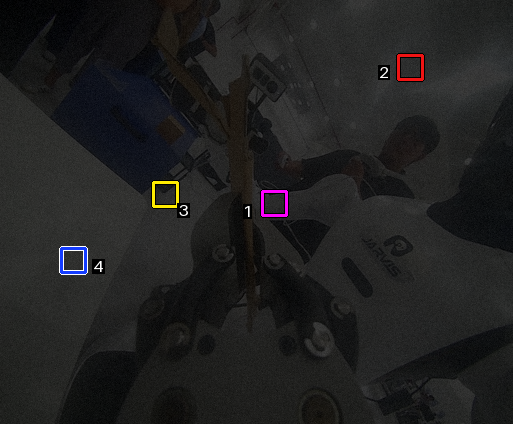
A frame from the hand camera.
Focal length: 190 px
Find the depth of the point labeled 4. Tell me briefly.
Its depth is about 36.3 cm.
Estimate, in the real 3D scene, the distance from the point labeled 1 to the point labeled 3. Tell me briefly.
Estimated: 179.6 cm.
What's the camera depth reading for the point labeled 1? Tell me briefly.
The depth is 58.4 cm.
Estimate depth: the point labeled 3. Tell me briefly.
207.3 cm.
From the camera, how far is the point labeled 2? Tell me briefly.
Around 345.8 cm.
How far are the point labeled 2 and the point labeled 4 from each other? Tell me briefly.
They're about 552.4 cm apart.
